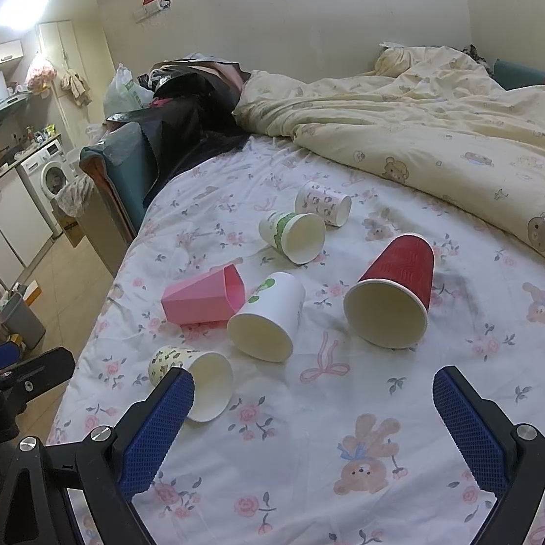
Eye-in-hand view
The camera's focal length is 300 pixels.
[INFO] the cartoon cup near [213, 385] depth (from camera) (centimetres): 27.8
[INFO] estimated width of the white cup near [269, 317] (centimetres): 6.1
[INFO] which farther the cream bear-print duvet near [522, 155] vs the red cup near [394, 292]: cream bear-print duvet
